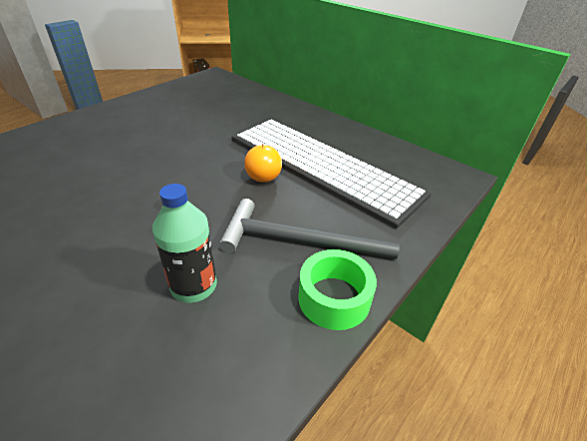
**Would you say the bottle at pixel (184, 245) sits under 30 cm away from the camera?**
no

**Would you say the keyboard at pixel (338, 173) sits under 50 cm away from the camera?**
no

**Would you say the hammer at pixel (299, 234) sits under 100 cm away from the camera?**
yes

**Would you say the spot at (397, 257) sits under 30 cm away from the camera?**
no

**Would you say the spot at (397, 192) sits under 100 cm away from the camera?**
yes

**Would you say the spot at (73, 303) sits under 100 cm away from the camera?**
yes

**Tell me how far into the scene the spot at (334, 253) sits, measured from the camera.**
roughly 54.0 cm

